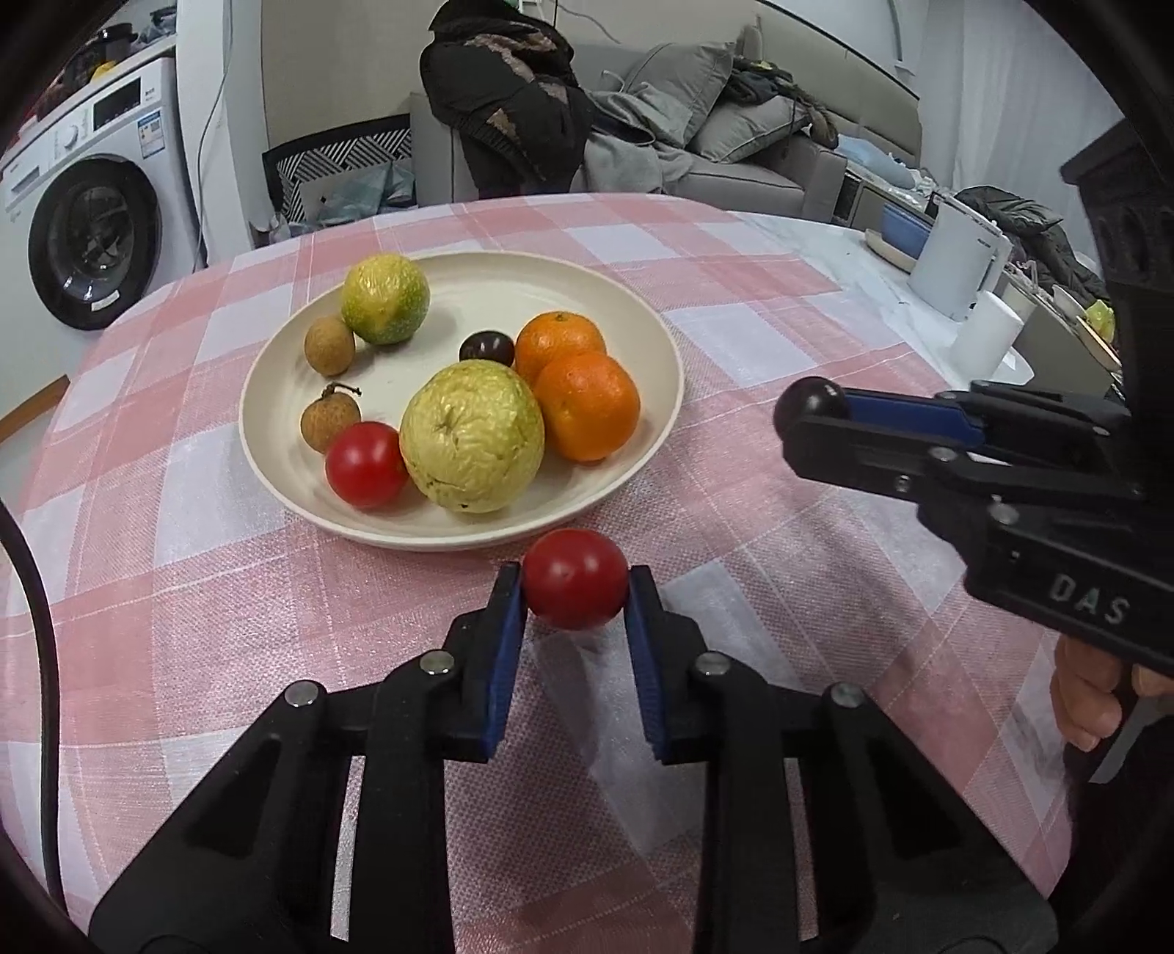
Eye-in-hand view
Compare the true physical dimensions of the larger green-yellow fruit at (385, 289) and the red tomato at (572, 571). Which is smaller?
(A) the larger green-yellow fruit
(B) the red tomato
B

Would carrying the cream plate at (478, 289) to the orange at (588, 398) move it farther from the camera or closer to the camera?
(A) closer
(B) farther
A

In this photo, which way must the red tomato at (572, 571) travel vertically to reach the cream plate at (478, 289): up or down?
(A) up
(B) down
A

